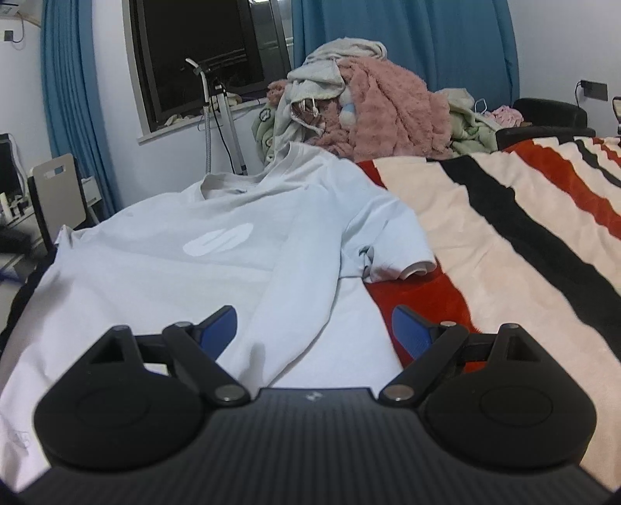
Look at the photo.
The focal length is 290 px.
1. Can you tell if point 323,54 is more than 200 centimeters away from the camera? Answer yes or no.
No.
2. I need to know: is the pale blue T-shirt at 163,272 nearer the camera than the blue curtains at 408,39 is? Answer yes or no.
Yes.
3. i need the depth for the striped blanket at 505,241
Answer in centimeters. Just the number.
29.9
